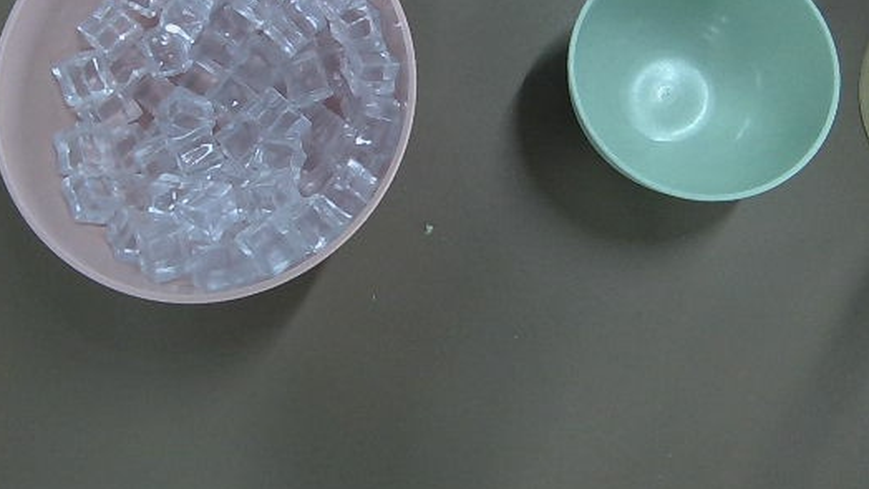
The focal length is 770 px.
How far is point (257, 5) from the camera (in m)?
0.396
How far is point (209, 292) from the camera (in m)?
0.340
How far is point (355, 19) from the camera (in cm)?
37.2
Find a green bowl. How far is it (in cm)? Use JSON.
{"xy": [705, 70], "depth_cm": 42.9}
